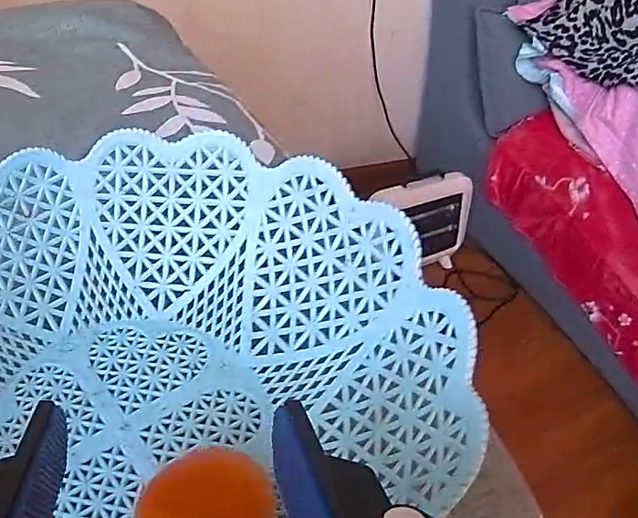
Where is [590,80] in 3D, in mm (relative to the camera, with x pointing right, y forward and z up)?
(637, 1125, 390)

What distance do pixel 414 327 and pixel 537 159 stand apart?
1.218m

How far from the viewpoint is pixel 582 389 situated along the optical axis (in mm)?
1195

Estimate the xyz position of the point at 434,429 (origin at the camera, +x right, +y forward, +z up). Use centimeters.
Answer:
(3.3, 14.7, -4.5)

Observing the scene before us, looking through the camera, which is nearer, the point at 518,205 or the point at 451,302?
the point at 451,302

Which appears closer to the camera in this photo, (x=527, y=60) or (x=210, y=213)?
(x=210, y=213)

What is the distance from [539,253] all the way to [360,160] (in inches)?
23.82

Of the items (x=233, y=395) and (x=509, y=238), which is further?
(x=509, y=238)

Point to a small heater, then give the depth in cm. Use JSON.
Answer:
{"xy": [432, 217], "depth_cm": 133.6}

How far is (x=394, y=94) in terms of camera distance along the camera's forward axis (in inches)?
61.05

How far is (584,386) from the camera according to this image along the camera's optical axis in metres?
1.203

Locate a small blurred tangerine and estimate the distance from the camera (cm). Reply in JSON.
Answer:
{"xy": [205, 513], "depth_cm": 13.3}

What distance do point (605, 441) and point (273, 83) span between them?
1.152 metres

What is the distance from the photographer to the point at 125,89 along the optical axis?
15.22 inches

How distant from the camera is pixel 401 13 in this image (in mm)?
1406

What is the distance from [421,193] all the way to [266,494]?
1189 mm

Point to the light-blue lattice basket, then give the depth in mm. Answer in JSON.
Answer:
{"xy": [172, 244], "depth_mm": 225}

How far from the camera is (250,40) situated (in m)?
1.263

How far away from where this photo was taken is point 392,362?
6.93 inches

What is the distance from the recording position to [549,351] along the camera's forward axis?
1277 mm
